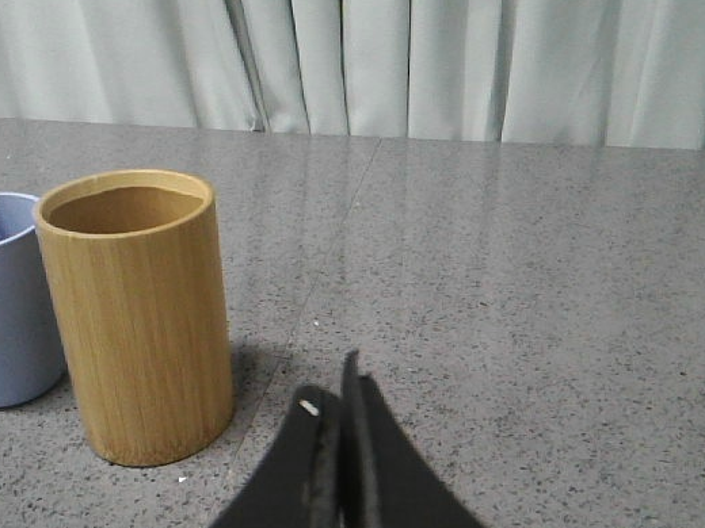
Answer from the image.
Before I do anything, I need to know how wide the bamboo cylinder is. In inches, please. 3.0
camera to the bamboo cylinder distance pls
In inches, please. 11.1
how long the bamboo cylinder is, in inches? 5.9
